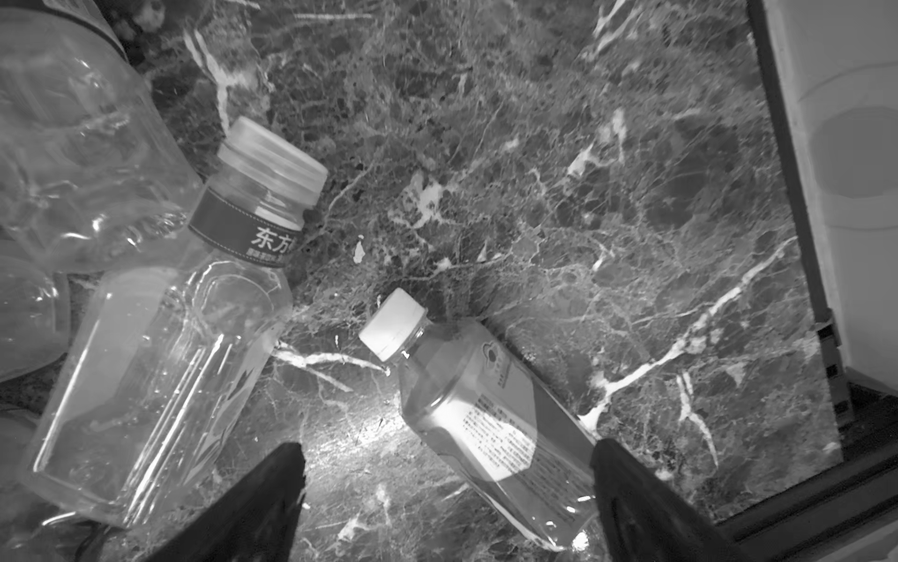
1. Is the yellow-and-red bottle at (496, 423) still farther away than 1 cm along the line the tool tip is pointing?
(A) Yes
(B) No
(A) Yes
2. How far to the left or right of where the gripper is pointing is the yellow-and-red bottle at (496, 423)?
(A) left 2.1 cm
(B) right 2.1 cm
(B) right 2.1 cm
